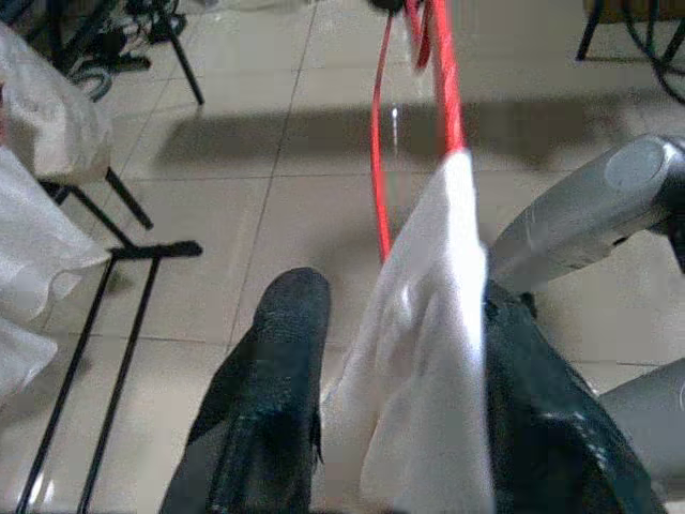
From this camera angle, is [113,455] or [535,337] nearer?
[535,337]

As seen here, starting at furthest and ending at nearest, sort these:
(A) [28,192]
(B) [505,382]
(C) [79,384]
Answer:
1. (C) [79,384]
2. (A) [28,192]
3. (B) [505,382]

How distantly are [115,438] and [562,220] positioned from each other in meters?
1.03

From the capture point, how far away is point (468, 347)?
64 millimetres

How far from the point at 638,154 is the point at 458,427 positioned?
48.3cm

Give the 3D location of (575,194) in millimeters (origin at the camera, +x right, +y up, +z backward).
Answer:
(264, 73, -495)

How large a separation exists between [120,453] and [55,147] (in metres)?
0.68

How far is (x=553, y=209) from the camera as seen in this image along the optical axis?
1.718ft

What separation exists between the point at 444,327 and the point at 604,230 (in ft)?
1.62

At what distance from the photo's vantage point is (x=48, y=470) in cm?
99.3

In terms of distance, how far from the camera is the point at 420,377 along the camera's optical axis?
0.07m

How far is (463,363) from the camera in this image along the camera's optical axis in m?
0.06

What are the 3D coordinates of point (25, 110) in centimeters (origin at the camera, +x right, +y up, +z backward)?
(-60.0, 27.8, -81.6)

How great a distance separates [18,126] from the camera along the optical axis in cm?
81.5

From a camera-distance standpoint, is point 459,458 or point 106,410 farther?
point 106,410

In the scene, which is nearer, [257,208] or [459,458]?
[459,458]

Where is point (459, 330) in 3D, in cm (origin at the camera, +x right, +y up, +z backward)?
(1.8, -1.1, -6.7)

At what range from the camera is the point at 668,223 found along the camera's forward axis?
0.45 metres

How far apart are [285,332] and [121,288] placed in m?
1.30

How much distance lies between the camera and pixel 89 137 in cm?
92.3

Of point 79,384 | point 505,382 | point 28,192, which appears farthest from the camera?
point 79,384

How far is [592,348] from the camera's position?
3.190ft

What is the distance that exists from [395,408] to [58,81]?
1.04 m
